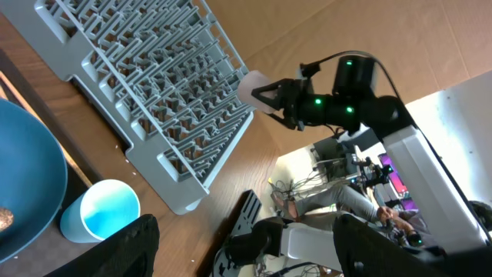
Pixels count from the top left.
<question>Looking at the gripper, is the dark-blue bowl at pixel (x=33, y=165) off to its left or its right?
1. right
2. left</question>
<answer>2.</answer>
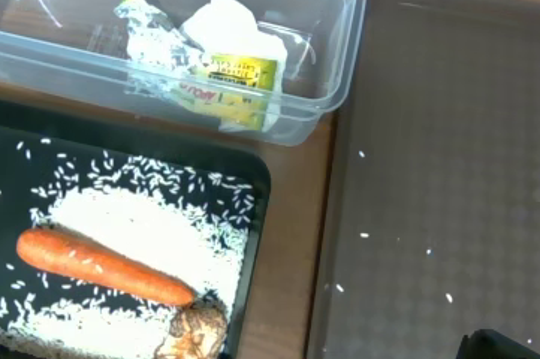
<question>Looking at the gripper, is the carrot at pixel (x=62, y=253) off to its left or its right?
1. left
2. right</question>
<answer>1.</answer>
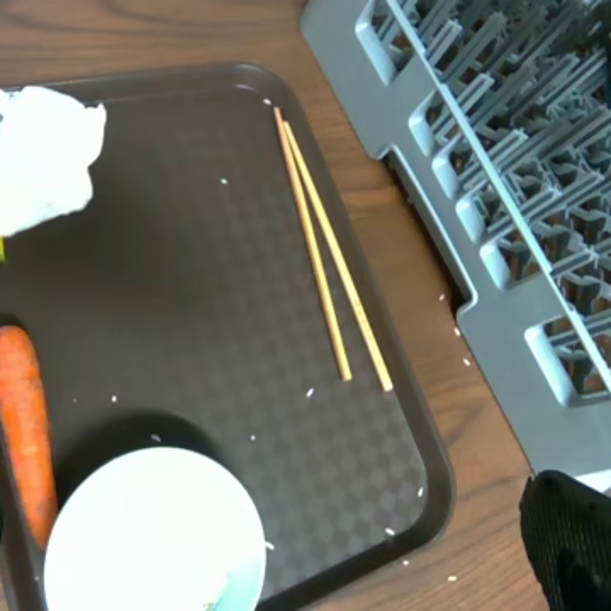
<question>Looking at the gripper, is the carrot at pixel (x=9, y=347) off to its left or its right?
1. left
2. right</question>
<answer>1.</answer>
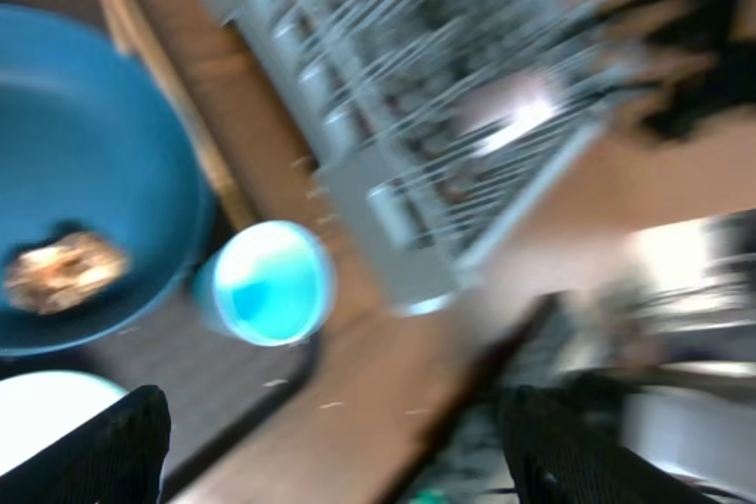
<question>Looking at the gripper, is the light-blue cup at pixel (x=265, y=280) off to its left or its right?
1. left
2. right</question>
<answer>1.</answer>
